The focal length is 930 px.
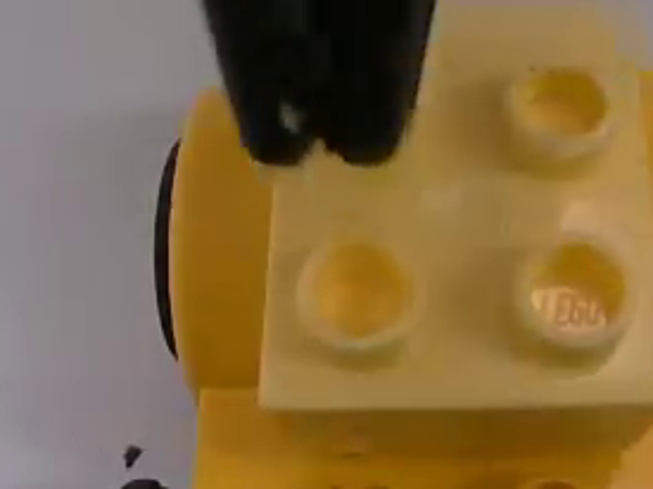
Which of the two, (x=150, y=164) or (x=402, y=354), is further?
(x=150, y=164)

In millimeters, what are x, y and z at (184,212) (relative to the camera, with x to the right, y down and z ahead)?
(-13, -3, 90)

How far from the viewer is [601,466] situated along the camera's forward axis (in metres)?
0.084

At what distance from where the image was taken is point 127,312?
121 mm

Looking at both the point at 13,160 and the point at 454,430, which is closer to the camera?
the point at 454,430

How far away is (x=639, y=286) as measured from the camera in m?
0.071

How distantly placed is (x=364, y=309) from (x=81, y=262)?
6.1 cm

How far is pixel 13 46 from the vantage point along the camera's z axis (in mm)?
142

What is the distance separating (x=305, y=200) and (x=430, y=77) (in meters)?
0.016

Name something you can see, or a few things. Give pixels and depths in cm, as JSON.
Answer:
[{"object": "pale yellow block", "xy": [466, 305], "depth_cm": 7.3}]

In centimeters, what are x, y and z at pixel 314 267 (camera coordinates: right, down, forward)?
(-0.1, 0.2, 7.4)

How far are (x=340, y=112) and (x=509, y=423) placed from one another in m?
0.029

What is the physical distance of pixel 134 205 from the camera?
0.420ft

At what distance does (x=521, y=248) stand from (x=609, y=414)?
1.5 cm

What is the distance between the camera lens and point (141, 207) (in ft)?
0.419

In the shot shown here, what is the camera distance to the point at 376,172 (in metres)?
0.078

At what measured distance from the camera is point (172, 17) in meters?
0.141

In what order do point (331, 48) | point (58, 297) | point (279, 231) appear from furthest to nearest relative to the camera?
point (58, 297), point (279, 231), point (331, 48)
